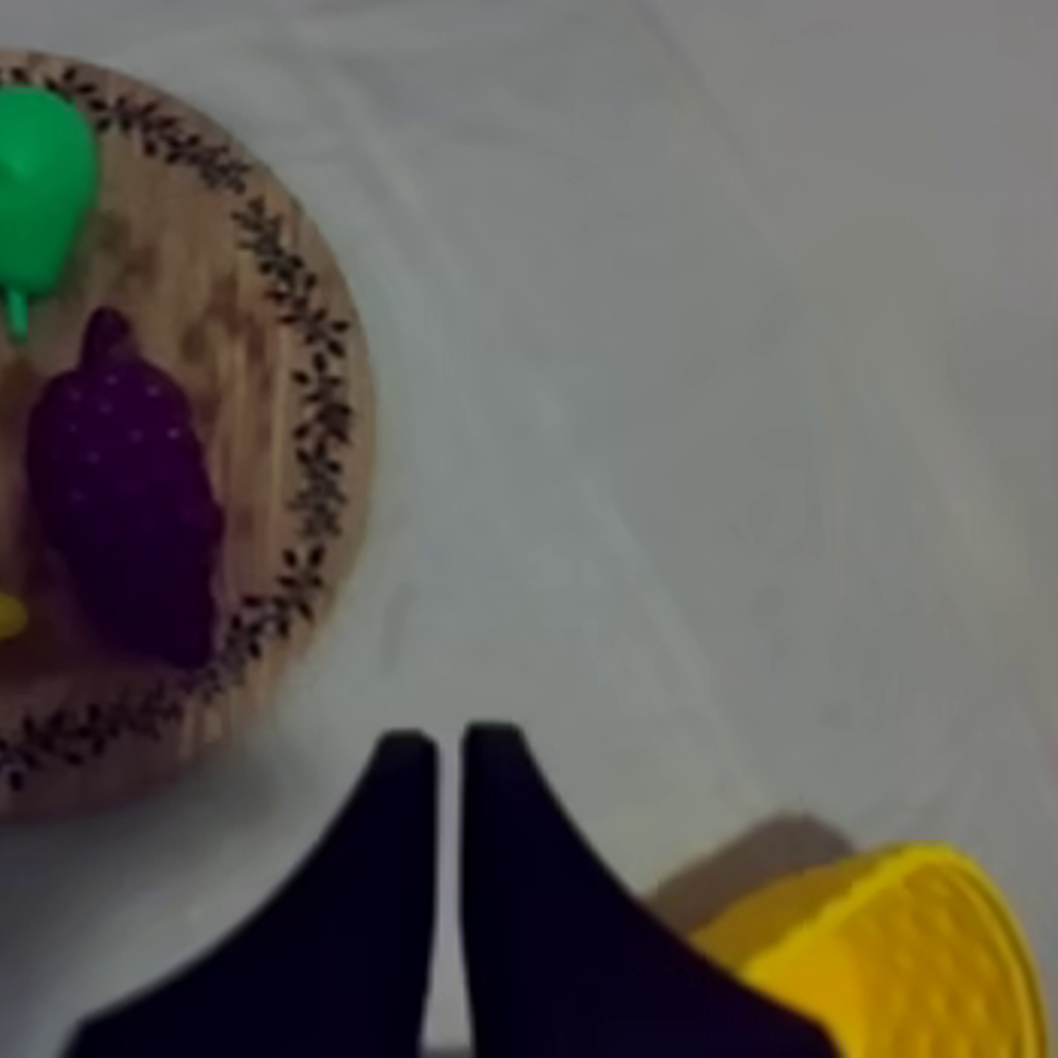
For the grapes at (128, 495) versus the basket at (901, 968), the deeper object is the basket.
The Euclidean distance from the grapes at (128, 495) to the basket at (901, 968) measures 39 centimeters.
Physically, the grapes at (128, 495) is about 11 centimeters in length.
